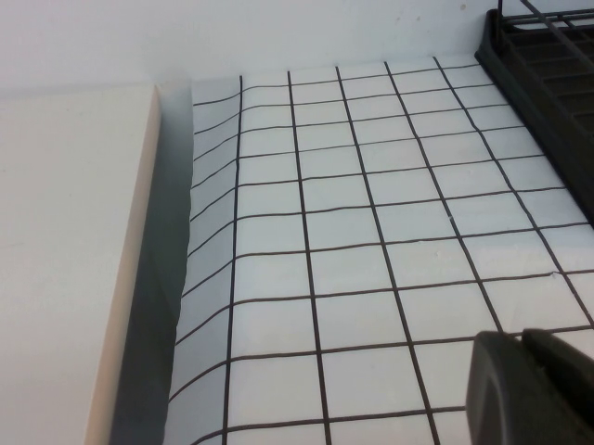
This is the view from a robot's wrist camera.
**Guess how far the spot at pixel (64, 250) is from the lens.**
That's 0.401 m.

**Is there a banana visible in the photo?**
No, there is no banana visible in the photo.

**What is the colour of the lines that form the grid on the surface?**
The grid lines are black.

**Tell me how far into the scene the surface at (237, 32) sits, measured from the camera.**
Approximately 0.565 m.

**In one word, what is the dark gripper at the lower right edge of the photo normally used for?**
Grasping

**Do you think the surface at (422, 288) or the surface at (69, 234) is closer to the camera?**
The surface at (422, 288), by the look of it.

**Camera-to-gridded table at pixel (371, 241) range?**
About 0.386 m from the camera.

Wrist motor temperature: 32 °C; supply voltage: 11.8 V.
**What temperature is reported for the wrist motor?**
32 °C

